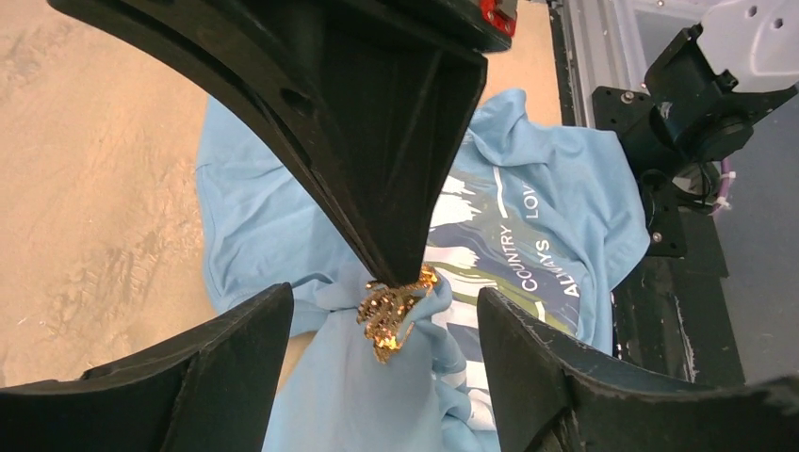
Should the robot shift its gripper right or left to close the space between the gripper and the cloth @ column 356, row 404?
left
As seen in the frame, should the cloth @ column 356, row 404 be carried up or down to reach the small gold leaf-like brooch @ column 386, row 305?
up
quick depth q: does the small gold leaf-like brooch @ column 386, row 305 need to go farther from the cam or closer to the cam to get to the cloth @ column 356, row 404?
farther
